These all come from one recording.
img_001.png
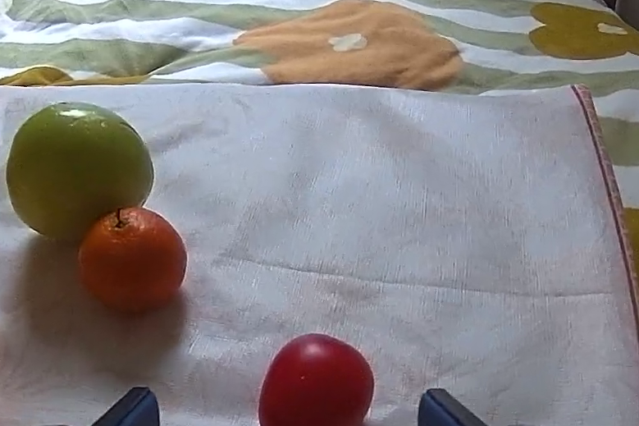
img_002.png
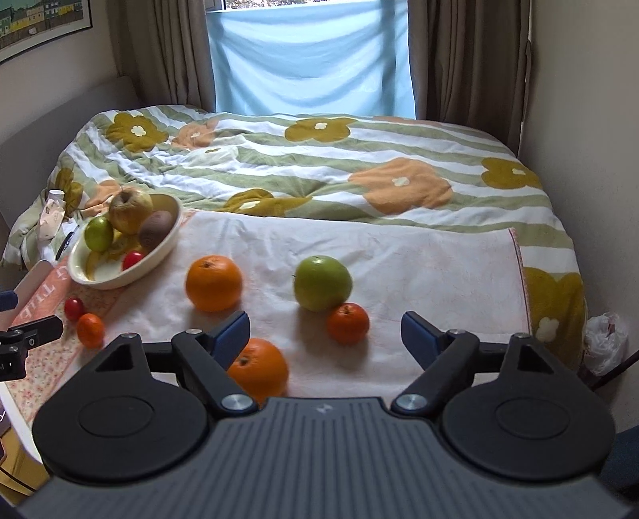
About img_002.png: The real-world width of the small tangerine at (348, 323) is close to 38 mm.
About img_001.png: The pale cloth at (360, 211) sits 240 mm from the camera.
